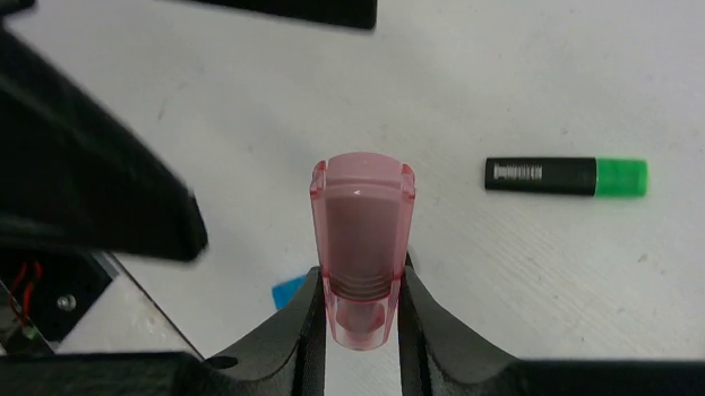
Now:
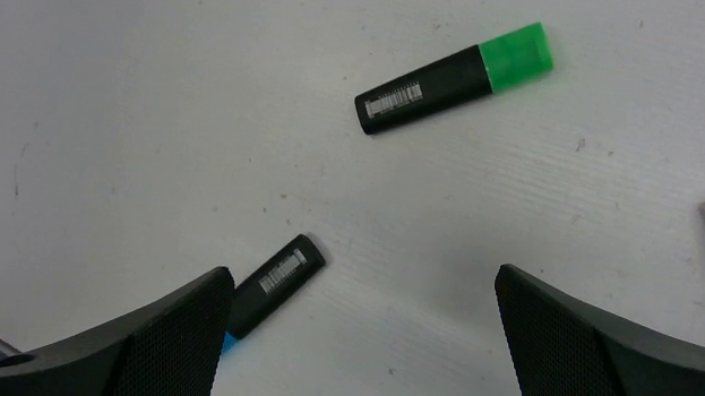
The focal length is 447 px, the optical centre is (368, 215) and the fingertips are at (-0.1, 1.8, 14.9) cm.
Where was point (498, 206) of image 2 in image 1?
[565, 280]
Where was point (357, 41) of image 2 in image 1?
[500, 118]
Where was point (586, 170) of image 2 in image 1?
[641, 278]
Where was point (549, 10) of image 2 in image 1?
[651, 154]
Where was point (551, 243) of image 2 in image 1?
[596, 322]
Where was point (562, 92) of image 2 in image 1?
[642, 216]
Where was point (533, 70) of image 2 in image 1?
[628, 192]
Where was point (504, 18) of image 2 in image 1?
[618, 146]
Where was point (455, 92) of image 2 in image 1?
[566, 185]
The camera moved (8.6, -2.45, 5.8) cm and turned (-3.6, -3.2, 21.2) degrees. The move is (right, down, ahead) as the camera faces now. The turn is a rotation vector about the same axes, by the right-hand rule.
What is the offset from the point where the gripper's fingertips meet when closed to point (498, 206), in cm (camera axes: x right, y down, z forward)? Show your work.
Match in image 1: (565, 280)
Lens distortion: small
With the camera's turn undone = (565, 280) rotated by (3.6, 3.2, -21.2) degrees = (600, 172)
Shift in x = 600 - 498 = 102 px
Pixels from centre = 600 - 368 = 232 px
Depth = (focal length * move right - pixels from centre * move ahead) / shift = (447 * 8.6 - 232 * 5.8) / 102 = (3844.2 - 1345.6) / 102 = 2498.6 / 102 = 24.5 cm
Right of the camera = (x - centre x) * depth / focal length = (498 - 368) * 24.5 / 447 = 7.1 cm
Down from the camera = (y - centre y) * depth / focal length = (206 - 215) * 24.5 / 447 = -0.5 cm
Offset = (right, down, depth) - fingertips = (7.1, -0.5, 24.5) - (-0.1, 1.8, 14.9) = (7.2, -2.3, 9.6) cm
Between the fingers? no
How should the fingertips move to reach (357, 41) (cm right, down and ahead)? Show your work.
Match in image 1: (500, 118)
Lens distortion: small
With the camera's turn undone = (500, 118) rotated by (3.6, 3.2, -21.2) degrees = (479, 39)
Shift in x = 479 - 357 = 122 px
Pixels from centre = 479 - 368 = 111 px
Depth = (focal length * move right - pixels from centre * move ahead) / shift = (447 * 8.6 - 111 * 5.8) / 122 = (3844.2 - 643.8) / 122 = 3200.4 / 122 = 26.2 cm
Right of the camera = (x - centre x) * depth / focal length = (357 - 368) * 26.2 / 447 = -0.6 cm
Down from the camera = (y - centre y) * depth / focal length = (41 - 215) * 26.2 / 447 = -10.2 cm
Offset = (right, down, depth) - fingertips = (-0.6, -10.2, 26.2) - (-0.1, 1.8, 14.9) = (-0.5, -12.0, 11.3) cm
Between the fingers? no
